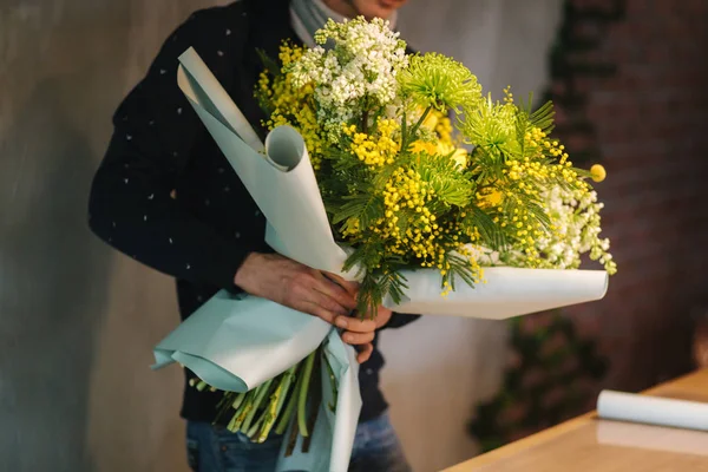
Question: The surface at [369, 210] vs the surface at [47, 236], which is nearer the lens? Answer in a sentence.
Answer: Of the surface at [369, 210] and the surface at [47, 236], nearest the camera position is the surface at [369, 210].

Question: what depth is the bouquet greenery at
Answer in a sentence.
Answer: The picture puts the bouquet greenery at a depth of 168 cm.

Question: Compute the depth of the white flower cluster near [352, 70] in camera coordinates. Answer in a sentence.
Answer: The depth of the white flower cluster near [352, 70] is 171 cm.

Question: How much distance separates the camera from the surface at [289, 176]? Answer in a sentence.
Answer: The distance between the lens and the surface at [289, 176] is 159 cm.

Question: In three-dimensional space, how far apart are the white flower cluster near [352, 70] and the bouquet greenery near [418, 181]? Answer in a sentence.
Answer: A straight line from the white flower cluster near [352, 70] to the bouquet greenery near [418, 181] would be 17 cm long.

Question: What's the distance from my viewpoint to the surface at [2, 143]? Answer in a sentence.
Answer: The distance from the camera to the surface at [2, 143] is 204 cm.

